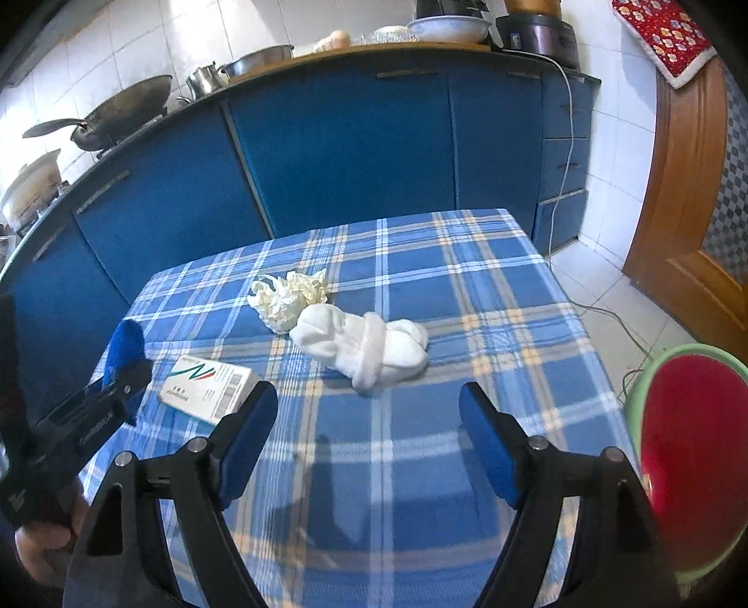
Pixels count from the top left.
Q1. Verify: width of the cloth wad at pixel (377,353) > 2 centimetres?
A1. Yes.

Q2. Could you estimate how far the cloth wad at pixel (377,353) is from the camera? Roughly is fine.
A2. 17 centimetres from the camera.

